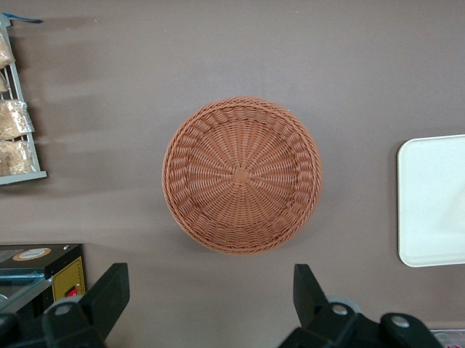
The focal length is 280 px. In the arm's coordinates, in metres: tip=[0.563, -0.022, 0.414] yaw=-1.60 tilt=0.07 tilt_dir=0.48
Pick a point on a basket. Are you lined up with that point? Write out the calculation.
Basket: at (241, 175)
Where the gripper would land: (234, 183)
Offset right in the image ≈ 0.014 m
Offset up in the image ≈ 0.015 m
Image right, in the arm's axes = (cos(yaw), sin(yaw)) = (cos(-1.60), sin(-1.60)) = (-0.029, -1.000)
Image up, in the arm's axes = (-sin(yaw), cos(yaw)) = (1.000, -0.029)
Move = offset right × image right + offset up × image up = 0.014 × (-0.029, -1.000) + 0.015 × (1.000, -0.029) = (0.015, -0.014) m
New position = tip + move = (0.563, -0.022) + (0.015, -0.014) = (0.578, -0.036) m
Length of the move = √(0.015² + (-0.014)²) = 0.021 m
Lined up (within 0.02 m)? 0.021 ≥ 0.02, so no
